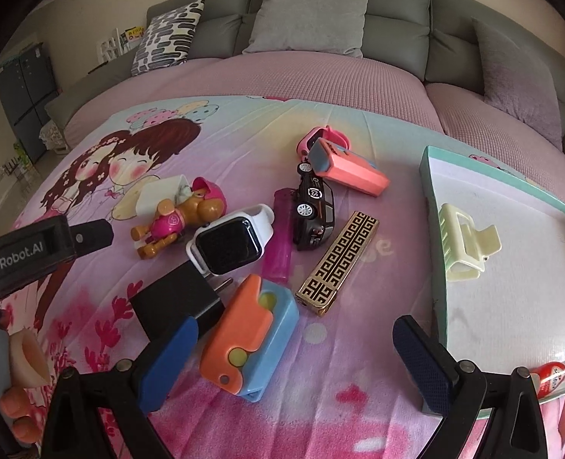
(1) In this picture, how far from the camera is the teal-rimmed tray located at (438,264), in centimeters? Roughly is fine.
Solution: 13
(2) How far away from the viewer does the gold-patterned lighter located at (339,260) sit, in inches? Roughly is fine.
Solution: 6
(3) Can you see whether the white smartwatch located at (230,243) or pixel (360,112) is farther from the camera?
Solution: pixel (360,112)
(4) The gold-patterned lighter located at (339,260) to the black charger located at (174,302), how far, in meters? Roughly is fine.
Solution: 0.10
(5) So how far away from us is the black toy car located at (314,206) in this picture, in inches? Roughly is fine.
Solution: 6
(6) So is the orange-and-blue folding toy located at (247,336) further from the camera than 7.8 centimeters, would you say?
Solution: yep
